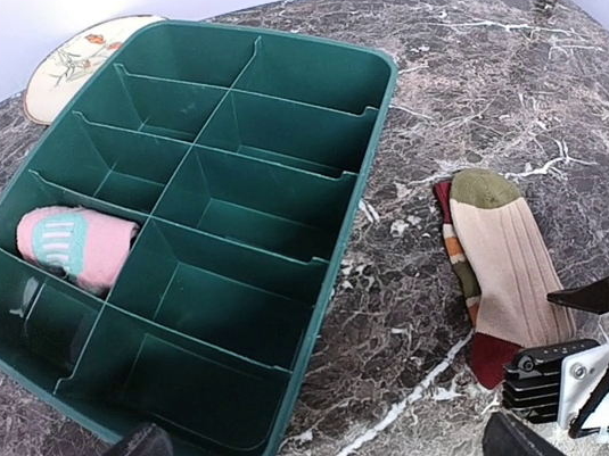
- Could the gripper sweep through the whole left half of the photo and hit the striped sock at 492,351?
- No
- Hand placement for shoving the tan sock at 496,229 toward the gripper: right or left side of it, from the camera's view?
- Right
